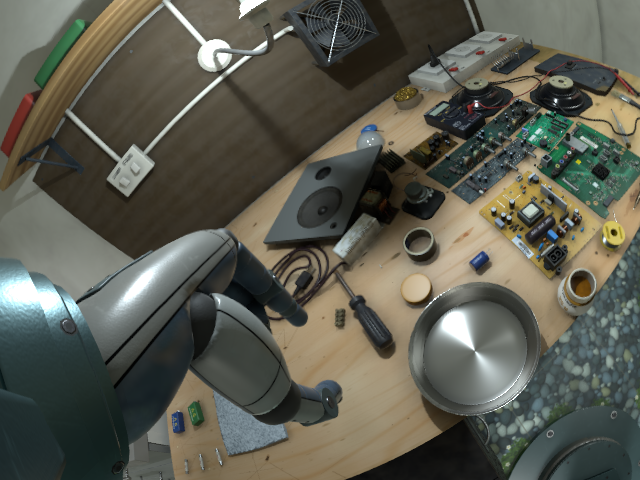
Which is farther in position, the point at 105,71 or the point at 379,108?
the point at 379,108

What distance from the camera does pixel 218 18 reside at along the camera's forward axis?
0.447 m

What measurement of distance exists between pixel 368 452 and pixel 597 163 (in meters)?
0.538

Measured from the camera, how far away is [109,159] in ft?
1.755

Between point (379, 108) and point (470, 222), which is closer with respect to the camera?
point (470, 222)

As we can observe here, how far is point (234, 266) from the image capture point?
4.38 inches

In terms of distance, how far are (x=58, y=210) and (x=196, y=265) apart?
849 millimetres

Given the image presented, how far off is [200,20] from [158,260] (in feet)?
2.138

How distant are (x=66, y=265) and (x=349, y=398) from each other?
3.071ft

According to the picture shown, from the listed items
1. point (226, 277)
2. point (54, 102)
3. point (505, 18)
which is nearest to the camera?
point (226, 277)

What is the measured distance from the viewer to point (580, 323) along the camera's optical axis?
0.634 meters

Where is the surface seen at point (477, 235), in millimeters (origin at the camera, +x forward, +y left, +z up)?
(352, -228, 7)

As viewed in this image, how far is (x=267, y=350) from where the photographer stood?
8.4 centimetres

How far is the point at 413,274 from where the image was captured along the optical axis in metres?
0.366

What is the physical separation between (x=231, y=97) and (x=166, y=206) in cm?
34.2

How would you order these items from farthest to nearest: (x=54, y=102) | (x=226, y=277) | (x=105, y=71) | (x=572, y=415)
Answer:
(x=572, y=415) → (x=105, y=71) → (x=54, y=102) → (x=226, y=277)

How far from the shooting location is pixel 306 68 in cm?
59.2

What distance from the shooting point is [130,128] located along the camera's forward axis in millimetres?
518

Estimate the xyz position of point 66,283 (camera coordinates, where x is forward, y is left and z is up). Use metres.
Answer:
(0.659, 0.884, -0.152)

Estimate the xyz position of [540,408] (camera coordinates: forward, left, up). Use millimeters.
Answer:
(578, -733, -560)

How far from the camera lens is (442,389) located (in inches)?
10.17

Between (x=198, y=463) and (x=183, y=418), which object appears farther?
(x=183, y=418)

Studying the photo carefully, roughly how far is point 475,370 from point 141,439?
2.107 ft
